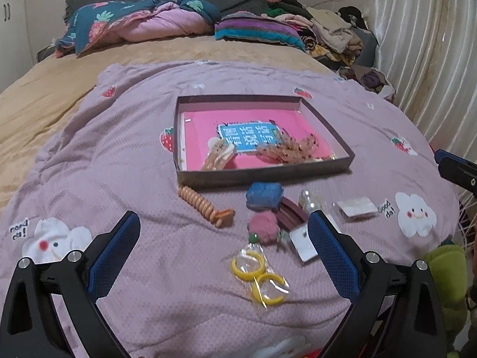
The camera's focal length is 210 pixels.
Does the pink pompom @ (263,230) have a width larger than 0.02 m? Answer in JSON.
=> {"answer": true}
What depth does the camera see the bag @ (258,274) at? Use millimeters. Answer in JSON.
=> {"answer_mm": 193}
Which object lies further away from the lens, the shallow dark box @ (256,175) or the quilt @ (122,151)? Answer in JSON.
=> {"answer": "quilt"}
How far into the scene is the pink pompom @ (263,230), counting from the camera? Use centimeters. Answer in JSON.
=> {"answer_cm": 22.3}
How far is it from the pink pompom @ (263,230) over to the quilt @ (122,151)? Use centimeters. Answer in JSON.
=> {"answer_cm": 26.5}
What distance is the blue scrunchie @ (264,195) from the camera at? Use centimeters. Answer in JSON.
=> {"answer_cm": 25.7}
